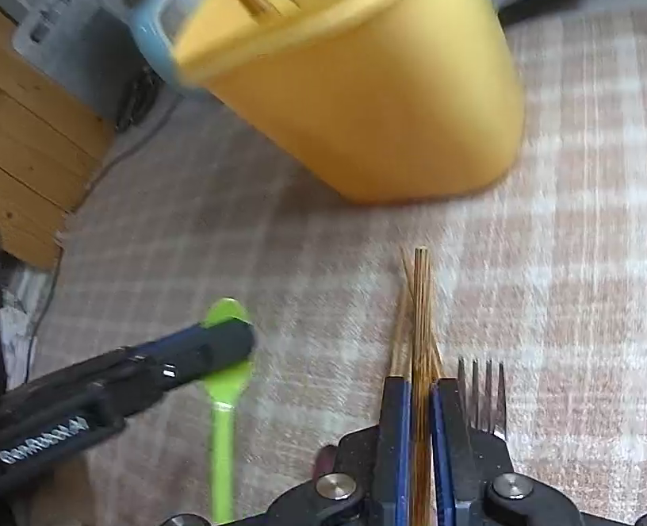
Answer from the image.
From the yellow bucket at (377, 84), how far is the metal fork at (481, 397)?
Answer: 14.1 centimeters
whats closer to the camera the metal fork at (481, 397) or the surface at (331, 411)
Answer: the metal fork at (481, 397)
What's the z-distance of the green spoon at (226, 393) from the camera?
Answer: 19.3 centimeters
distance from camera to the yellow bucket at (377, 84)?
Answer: 18.6 centimeters
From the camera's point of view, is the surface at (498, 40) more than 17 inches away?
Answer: no
